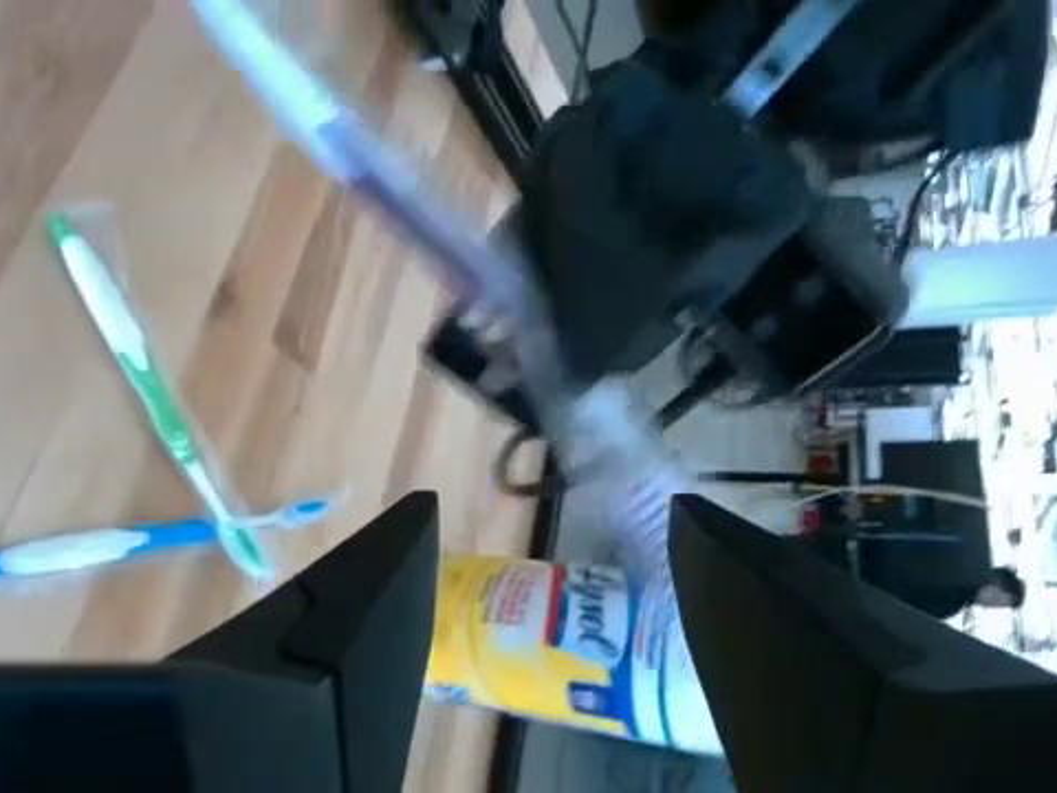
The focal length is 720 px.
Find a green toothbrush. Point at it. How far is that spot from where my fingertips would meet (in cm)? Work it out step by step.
Where the fingertips would meet: pixel (555, 521), depth ≈ 10.9 cm
Green toothbrush: pixel (97, 287), depth ≈ 30.0 cm
Forward = object depth − fingertip depth = 30.0 − 10.9 = 19.1 cm
Right of the fingertips ≈ -17.4 cm
Down from the fingertips ≈ -6.6 cm
Straight-line distance = √(forward² + right² + down²) = √(19.1² + (-17.4)² + (-6.6)²) = 26.7 cm
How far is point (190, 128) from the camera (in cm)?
35.1
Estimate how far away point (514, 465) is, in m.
0.65
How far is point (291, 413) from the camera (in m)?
0.41
